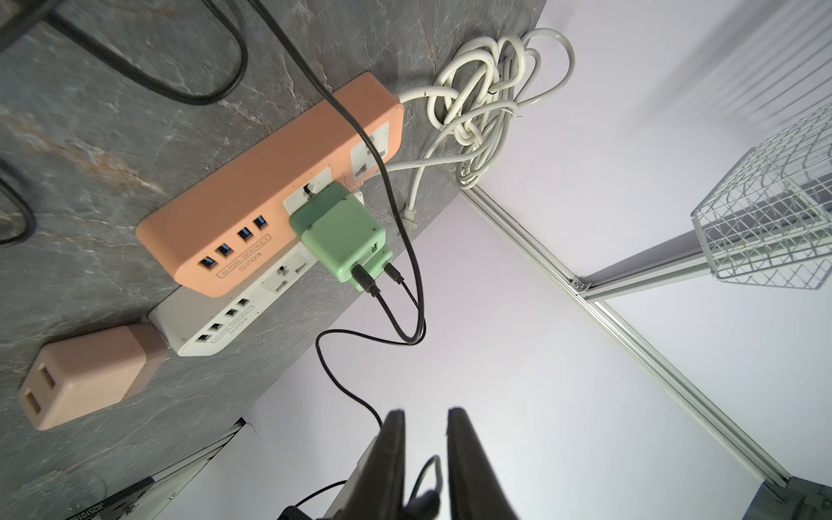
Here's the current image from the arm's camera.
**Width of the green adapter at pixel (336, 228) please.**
~4.0 centimetres

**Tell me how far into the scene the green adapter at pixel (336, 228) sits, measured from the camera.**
~17.7 centimetres

